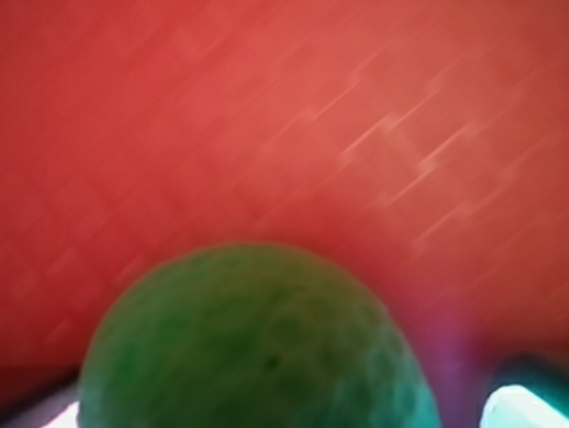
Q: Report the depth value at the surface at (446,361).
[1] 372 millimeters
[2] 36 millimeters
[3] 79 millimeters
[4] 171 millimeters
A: [3] 79 millimeters
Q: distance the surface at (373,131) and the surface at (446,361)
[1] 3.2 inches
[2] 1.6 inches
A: [2] 1.6 inches
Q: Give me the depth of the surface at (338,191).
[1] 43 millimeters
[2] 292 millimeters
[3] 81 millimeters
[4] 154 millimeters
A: [3] 81 millimeters
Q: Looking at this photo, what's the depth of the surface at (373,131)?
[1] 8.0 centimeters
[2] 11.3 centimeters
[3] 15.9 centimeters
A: [1] 8.0 centimeters
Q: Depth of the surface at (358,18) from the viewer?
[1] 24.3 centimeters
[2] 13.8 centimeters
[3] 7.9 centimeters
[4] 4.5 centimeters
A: [3] 7.9 centimeters
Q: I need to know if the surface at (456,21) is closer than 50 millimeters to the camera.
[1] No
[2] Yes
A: [1] No
